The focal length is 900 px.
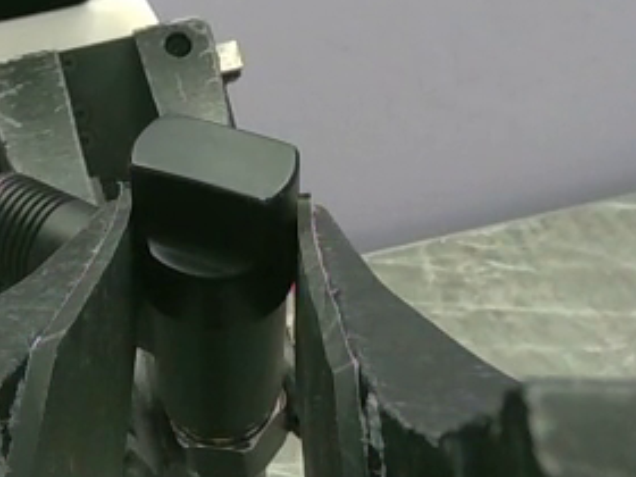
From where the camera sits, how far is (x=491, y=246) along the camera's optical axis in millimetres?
732

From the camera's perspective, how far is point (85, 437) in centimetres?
10.1

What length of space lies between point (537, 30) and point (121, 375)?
0.63 m

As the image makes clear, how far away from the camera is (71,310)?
98 mm

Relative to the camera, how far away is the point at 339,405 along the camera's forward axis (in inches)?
3.00

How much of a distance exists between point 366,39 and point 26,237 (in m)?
0.55

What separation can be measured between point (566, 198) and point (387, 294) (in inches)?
28.27

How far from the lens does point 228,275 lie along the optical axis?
0.432ft

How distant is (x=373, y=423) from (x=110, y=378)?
0.06m

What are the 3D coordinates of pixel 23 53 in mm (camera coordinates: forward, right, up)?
(258, -88, 55)

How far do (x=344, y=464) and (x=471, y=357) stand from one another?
0.079 ft

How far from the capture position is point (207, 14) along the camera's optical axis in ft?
2.10

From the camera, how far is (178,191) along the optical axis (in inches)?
5.05

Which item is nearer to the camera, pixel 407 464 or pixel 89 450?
pixel 407 464

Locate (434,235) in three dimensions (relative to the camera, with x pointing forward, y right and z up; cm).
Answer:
(79.2, 10.0, 0.5)

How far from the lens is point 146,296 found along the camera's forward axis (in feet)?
0.46

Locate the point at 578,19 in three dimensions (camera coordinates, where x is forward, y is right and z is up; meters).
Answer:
(0.696, 0.203, 0.171)

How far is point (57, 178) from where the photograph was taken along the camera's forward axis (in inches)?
8.78

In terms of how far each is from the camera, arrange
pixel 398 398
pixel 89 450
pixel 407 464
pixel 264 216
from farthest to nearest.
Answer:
1. pixel 264 216
2. pixel 89 450
3. pixel 398 398
4. pixel 407 464

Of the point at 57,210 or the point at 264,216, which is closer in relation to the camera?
the point at 264,216

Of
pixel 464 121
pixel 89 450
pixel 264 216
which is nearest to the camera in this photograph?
pixel 89 450

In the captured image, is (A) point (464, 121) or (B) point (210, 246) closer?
(B) point (210, 246)

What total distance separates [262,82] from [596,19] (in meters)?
0.27
